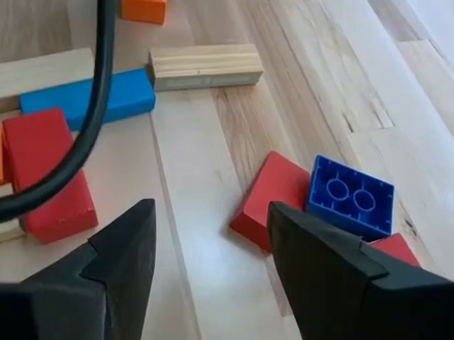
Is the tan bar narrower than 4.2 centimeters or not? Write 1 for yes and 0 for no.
1
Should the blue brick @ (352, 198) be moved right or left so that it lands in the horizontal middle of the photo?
Left
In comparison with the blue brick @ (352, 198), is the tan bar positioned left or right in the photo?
Left
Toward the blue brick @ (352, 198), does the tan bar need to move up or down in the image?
Down
